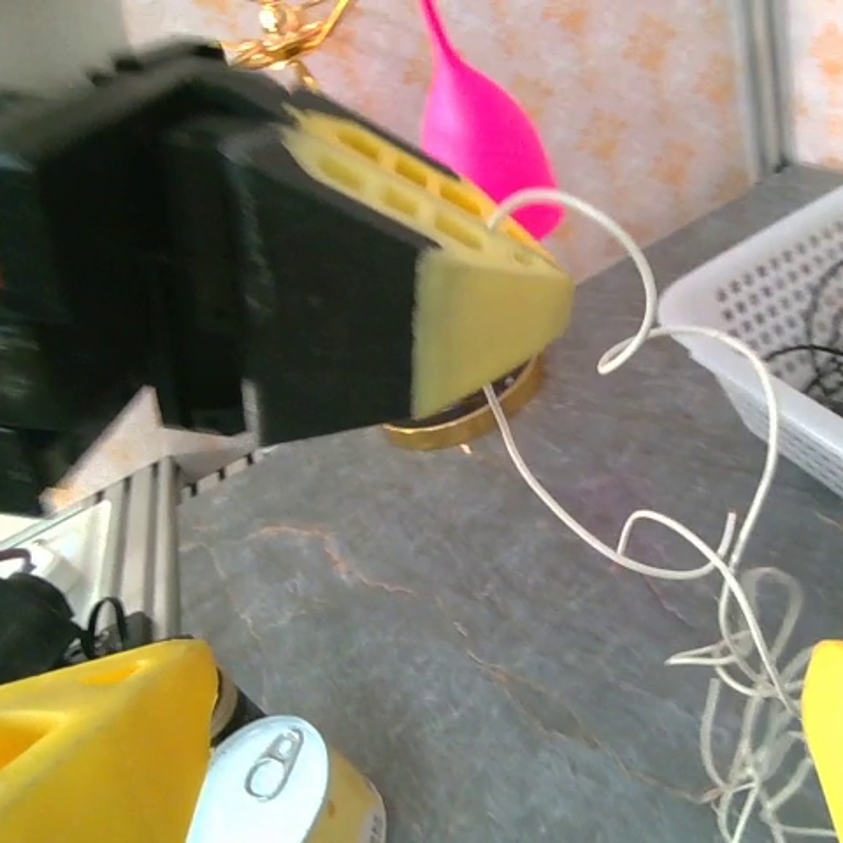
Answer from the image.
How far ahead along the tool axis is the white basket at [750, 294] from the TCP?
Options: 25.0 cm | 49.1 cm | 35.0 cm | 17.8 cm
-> 35.0 cm
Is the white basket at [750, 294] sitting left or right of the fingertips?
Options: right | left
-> right
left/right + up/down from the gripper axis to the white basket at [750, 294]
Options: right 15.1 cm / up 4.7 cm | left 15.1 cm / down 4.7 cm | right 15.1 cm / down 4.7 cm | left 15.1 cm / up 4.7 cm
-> right 15.1 cm / down 4.7 cm
